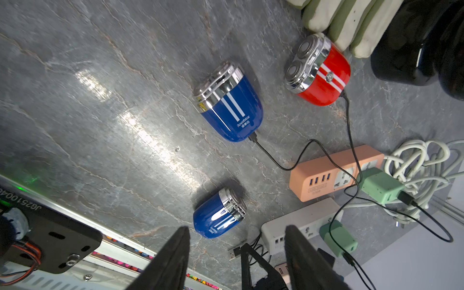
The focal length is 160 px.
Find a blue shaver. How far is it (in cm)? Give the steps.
Position in the image: (230, 103)
Endpoints: (208, 76), (256, 129)
Apparent span = √((256 − 208)² + (129 − 76)²) = 72 px
Physical span ≈ 6.8 cm
Distance = focal length × physical span / apparent span = 160 × 6.8 / 72 = 15.1 cm
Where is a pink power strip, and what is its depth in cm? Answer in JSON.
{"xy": [334, 170], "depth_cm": 24.6}
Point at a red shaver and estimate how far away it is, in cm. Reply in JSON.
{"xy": [319, 73], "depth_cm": 16.4}
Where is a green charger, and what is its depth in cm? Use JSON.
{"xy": [378, 185], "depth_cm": 24.4}
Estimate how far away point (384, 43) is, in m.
0.200
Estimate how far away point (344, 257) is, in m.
0.277
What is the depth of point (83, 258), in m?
0.208
